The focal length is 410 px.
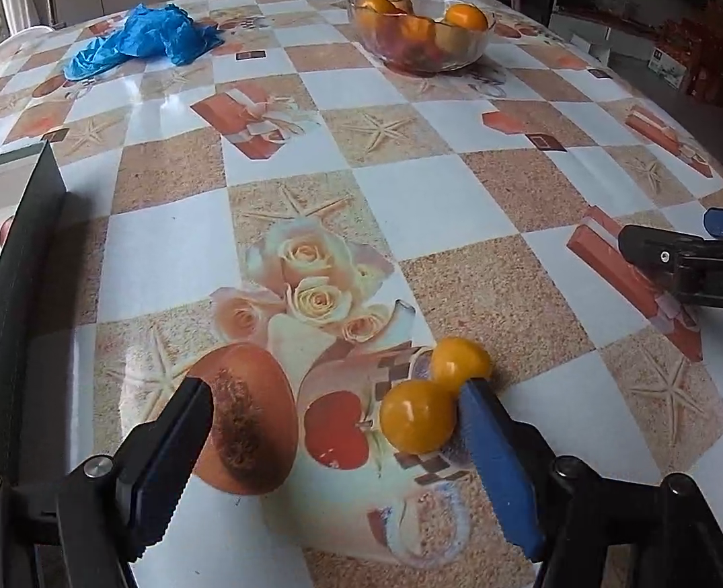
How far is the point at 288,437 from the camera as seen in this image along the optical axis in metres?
0.123

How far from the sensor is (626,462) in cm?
12.0

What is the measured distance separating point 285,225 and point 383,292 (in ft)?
0.176

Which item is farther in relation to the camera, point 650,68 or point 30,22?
point 650,68

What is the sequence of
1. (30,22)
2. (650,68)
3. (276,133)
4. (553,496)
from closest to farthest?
1. (553,496)
2. (276,133)
3. (30,22)
4. (650,68)

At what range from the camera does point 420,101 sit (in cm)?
25.9

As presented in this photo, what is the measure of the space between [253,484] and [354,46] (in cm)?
35.0

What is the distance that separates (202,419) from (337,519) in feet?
0.159

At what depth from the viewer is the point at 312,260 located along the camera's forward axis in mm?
166

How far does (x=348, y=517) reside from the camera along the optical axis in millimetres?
109

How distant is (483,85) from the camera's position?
0.945 feet

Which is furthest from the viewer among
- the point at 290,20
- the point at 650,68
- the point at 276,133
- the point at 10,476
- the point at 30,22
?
the point at 650,68

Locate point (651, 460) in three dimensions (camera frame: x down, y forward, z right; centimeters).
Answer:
(6.4, 11.9, 11.0)

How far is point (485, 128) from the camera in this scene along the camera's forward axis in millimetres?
244

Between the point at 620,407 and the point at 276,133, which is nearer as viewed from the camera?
the point at 620,407

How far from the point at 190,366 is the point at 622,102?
0.401 metres

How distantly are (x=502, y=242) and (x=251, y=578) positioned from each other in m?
0.164

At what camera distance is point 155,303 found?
147 mm

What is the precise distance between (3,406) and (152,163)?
154mm

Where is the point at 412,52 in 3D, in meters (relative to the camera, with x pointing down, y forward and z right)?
(-0.178, 0.268, 0.040)

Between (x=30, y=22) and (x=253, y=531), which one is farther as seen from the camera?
(x=30, y=22)

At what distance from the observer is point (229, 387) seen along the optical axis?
0.429 feet

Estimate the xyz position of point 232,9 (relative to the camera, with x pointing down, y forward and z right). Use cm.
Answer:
(-34.7, 40.2, -15.3)
